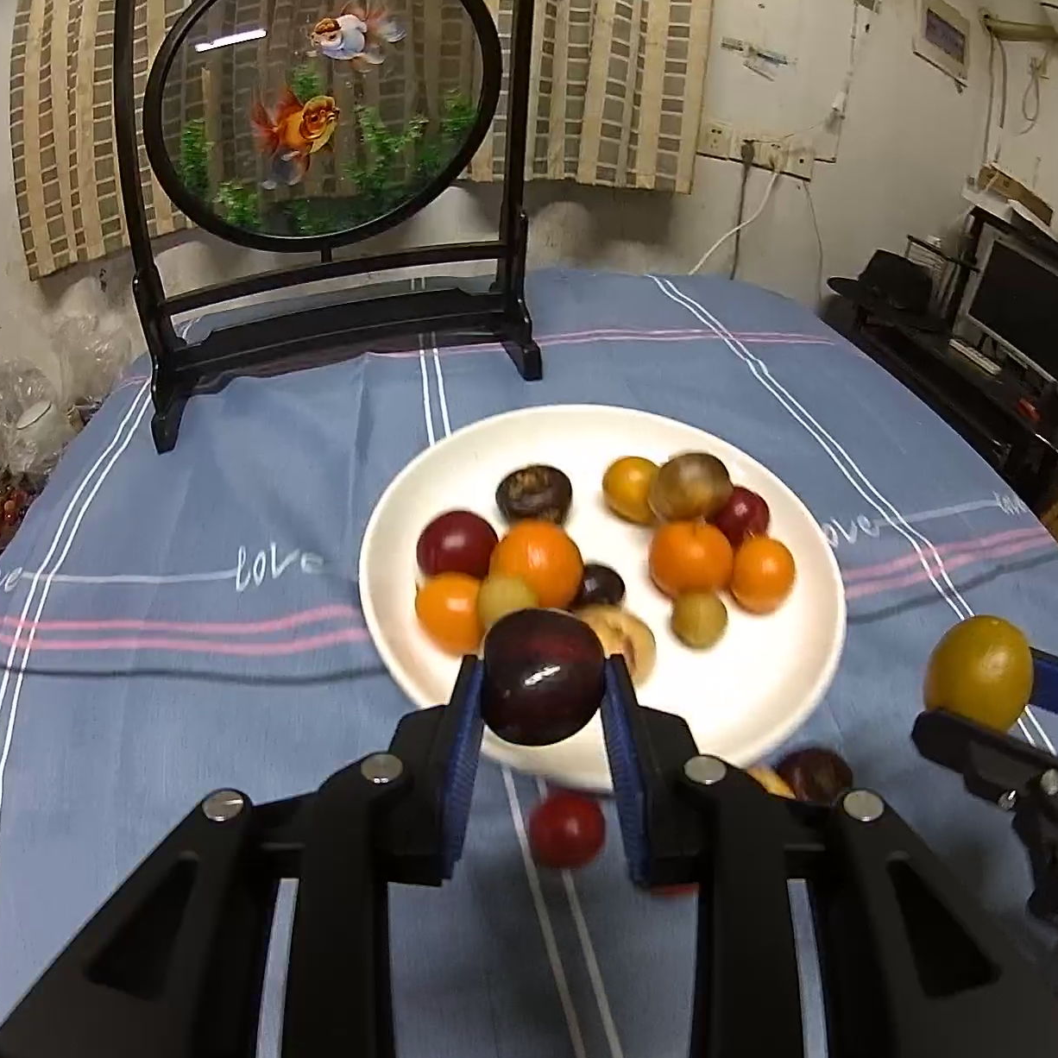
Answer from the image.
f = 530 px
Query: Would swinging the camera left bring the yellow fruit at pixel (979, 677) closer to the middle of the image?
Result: No.
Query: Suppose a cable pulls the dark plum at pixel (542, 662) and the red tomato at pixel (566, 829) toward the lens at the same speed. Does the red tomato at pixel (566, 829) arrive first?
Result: No.
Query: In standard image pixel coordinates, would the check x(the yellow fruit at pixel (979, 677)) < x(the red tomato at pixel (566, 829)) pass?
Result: No.
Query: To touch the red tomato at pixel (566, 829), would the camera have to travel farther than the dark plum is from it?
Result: Yes.
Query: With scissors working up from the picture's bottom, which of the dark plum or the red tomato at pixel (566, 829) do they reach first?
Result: The red tomato.
